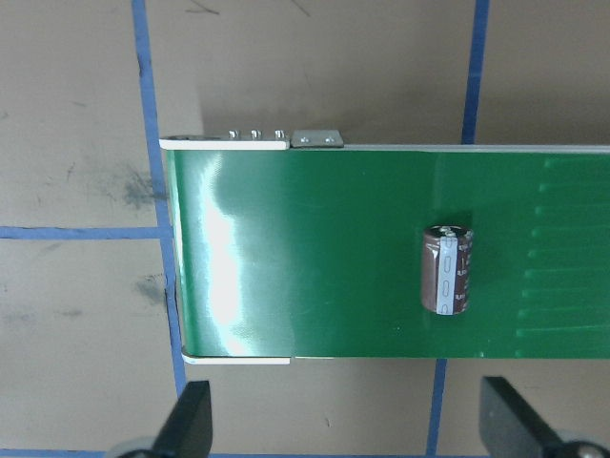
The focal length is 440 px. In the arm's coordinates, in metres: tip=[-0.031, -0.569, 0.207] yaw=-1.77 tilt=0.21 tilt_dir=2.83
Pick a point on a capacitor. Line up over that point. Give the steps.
Capacitor: pixel (448, 243)
Where the gripper would land: (330, 248)
Gap right in the image ≈ 0.072 m
Gap up in the image ≈ 0.011 m
Image right, in the arm's axes = (cos(yaw), sin(yaw)) = (cos(-1.77), sin(-1.77)) = (-0.198, -0.980)
Image up, in the arm's axes = (-sin(yaw), cos(yaw)) = (0.980, -0.198)
Move = gap right × image right + gap up × image up = 0.072 × (-0.198, -0.980) + 0.011 × (0.980, -0.198) = (-0.003, -0.073) m
Target = tip + move = (-0.031, -0.569) + (-0.003, -0.073) = (-0.034, -0.642) m
Length of the move = √((-0.003)² + (-0.073)²) = 0.073 m
Already lined up (within 0.02 m)? 0.073 ≥ 0.02, so no
